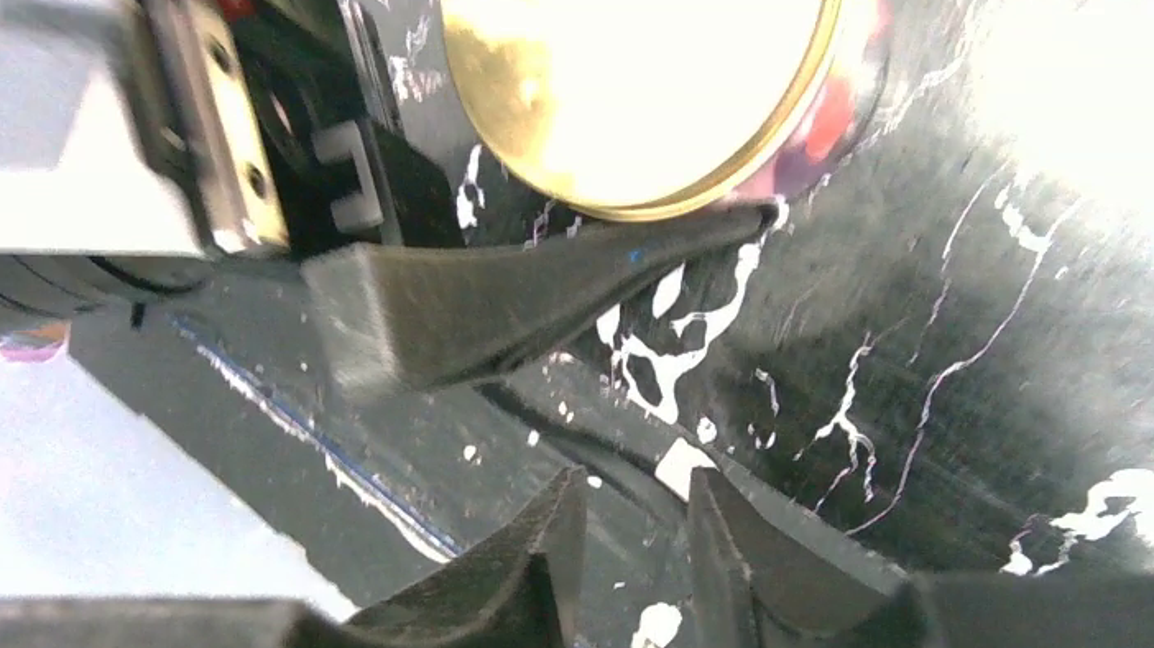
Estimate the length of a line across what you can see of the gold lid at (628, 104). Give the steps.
Actual size ~ 6.9 cm
Edges: (464, 104), (807, 104)
Size in the image = 807 - 464 = 343 px
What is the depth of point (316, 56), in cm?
13.8
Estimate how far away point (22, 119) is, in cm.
8.8
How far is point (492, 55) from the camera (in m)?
0.142
